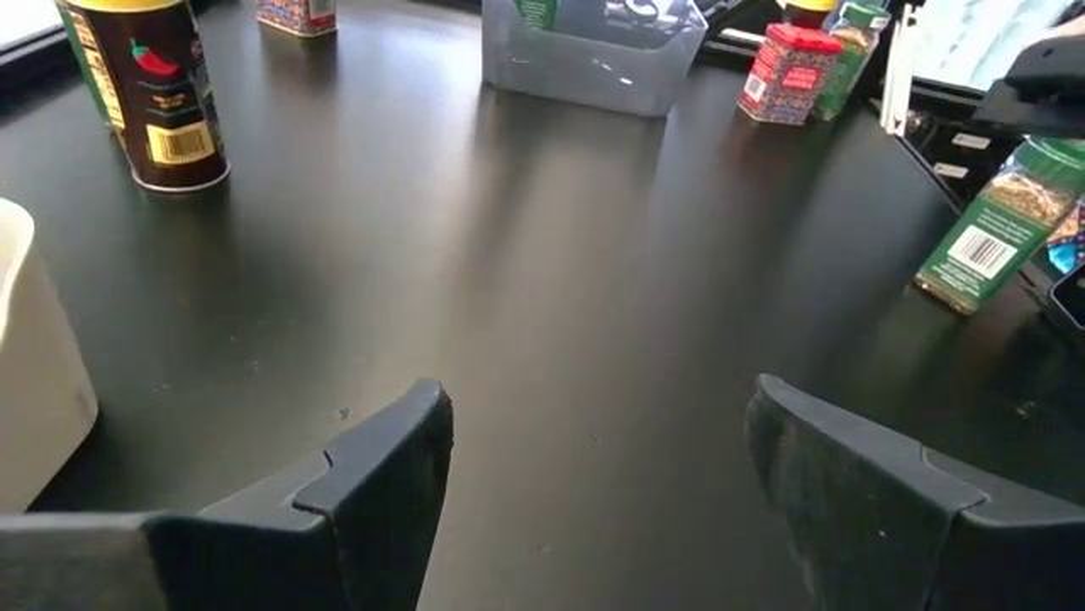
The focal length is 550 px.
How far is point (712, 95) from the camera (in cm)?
68.9
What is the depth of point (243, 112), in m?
0.45
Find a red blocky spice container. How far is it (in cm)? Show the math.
Position in the image: (797, 56)
Edges: (755, 61), (819, 89)
Size in pixels = sqrt((819 - 755)**2 + (89 - 61)**2) = 70 px
Actual size ~ 8.0 cm
Depth = focal length * actual size / size in pixels = 550 * 8.0 / 70 = 62.9 cm
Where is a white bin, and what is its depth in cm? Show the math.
Position in the image: (607, 61)
Edges: (484, 58), (692, 58)
Size in pixels = 692 - 484 = 208 px
Actual size ~ 20.7 cm
Depth = focal length * actual size / size in pixels = 550 * 20.7 / 208 = 54.7 cm
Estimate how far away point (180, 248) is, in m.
0.32
